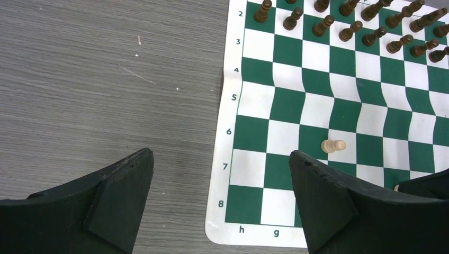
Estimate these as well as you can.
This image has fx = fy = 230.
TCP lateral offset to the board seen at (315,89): 110 mm right
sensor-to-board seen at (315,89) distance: 268 mm
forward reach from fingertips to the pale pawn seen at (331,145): 64 mm
